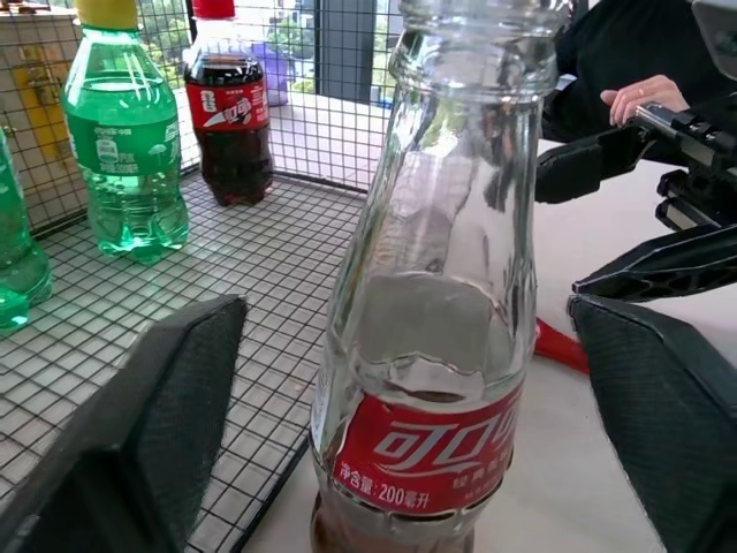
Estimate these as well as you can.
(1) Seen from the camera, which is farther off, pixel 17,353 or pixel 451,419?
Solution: pixel 17,353
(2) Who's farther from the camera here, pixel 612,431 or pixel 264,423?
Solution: pixel 264,423
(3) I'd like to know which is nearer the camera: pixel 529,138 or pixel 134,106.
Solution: pixel 529,138
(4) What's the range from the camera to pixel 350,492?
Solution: 11.5 centimeters
